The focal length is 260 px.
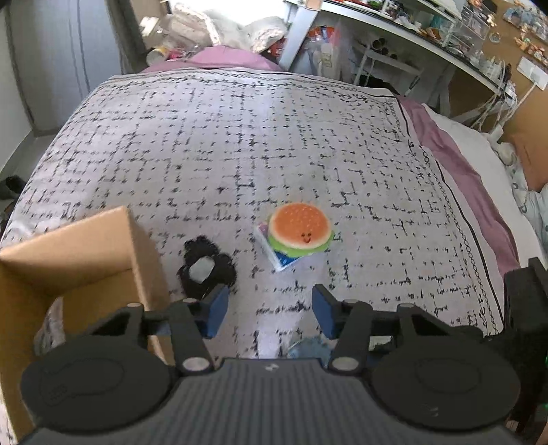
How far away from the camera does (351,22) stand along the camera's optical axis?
71.9 centimetres

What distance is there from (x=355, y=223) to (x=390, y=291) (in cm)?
9.4

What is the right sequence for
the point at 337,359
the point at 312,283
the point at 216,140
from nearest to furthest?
the point at 337,359 → the point at 312,283 → the point at 216,140

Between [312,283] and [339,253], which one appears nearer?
[312,283]

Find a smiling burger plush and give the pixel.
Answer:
(299, 231)

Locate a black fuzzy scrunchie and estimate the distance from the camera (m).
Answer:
(205,270), 0.234 m

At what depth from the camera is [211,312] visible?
104 millimetres

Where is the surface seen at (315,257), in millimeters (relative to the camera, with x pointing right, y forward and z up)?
(48, 272, -31)

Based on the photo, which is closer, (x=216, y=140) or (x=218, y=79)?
(x=216, y=140)

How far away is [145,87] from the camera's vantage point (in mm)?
439

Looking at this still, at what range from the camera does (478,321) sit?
25.2cm

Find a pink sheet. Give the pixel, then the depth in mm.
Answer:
(462, 164), 437 mm

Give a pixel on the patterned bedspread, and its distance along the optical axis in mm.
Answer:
(239,137), 380 mm

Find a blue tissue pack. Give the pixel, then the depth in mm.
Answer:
(284, 261), 246 mm

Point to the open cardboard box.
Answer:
[86,260]

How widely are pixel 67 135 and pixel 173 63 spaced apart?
1.221 ft

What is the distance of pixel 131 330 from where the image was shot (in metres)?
0.072

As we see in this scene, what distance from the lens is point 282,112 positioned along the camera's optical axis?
1.419 feet

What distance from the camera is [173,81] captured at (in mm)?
449

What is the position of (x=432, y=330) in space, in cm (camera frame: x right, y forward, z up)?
(5.8, 7.3, -3.7)

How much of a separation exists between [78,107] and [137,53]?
0.306 m

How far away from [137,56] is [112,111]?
0.350 meters

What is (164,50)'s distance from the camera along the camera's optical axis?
606 millimetres
